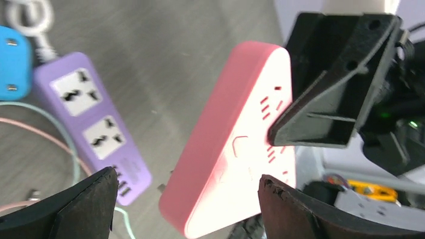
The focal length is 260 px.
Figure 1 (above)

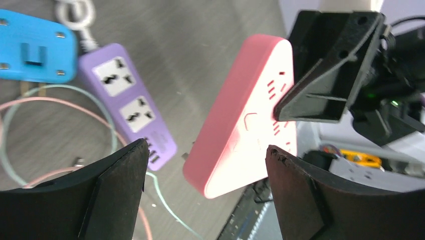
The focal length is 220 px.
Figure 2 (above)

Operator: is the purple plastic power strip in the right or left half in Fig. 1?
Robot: left
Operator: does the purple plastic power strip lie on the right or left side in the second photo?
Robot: left
